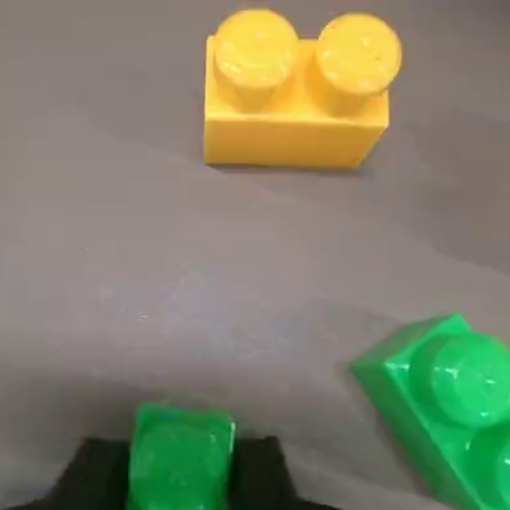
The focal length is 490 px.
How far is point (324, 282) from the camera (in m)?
0.19
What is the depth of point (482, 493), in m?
0.14
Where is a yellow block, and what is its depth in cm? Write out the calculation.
Position in the image: (290, 101)
Edges: (205, 85), (387, 91)
Span in the image = √((387 − 205)² + (91 − 85)²) = 182 px
True span ≈ 5.9 cm
Distance from the camera = focal length × true span ÷ span in the image = 490 × 5.9 ÷ 182 = 15.9 cm
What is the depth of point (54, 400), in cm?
18.4
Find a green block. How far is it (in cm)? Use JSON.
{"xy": [444, 382], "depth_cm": 13.7}
